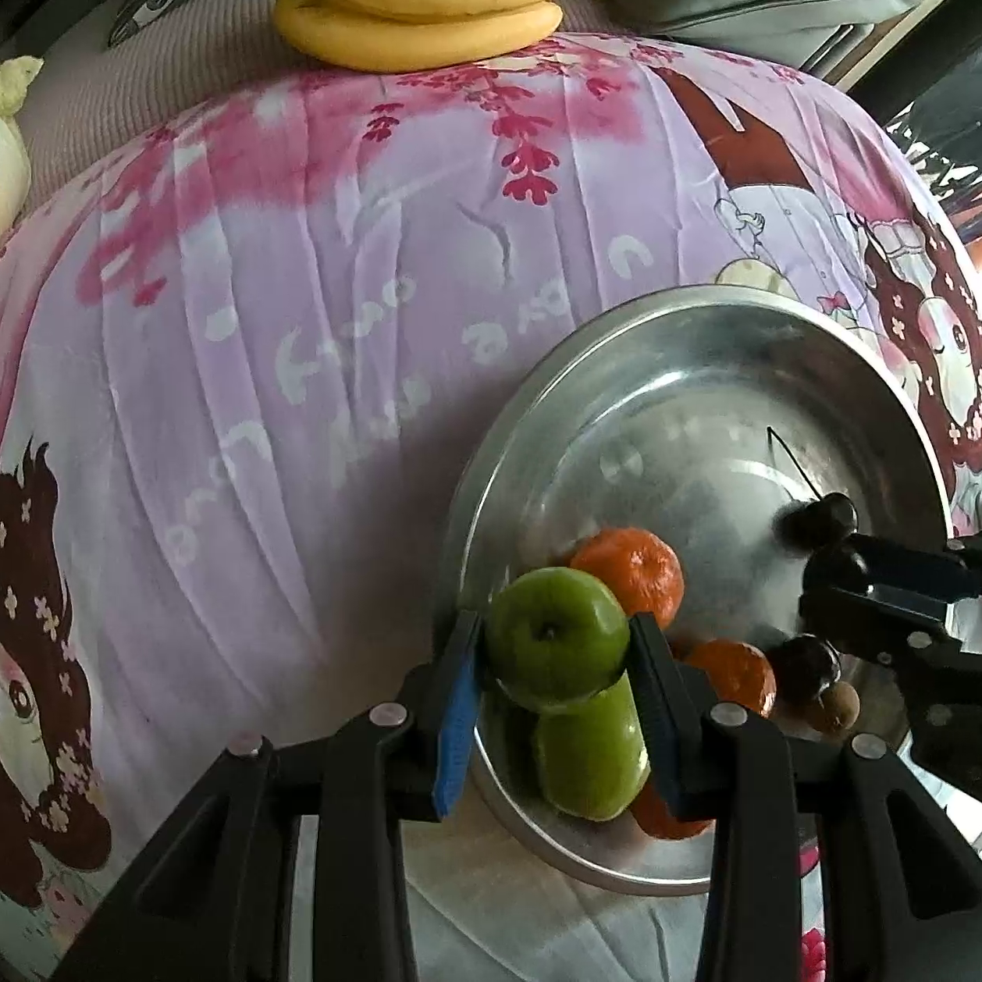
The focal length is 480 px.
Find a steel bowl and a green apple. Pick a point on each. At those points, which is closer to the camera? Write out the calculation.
Steel bowl: pixel (660, 420), depth ≈ 18.5 cm
Green apple: pixel (556, 631), depth ≈ 11.0 cm
Comparison: 11.0 < 18.5
Answer: green apple
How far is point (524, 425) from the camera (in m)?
0.14
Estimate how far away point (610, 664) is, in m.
0.11
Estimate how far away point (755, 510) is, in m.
0.20
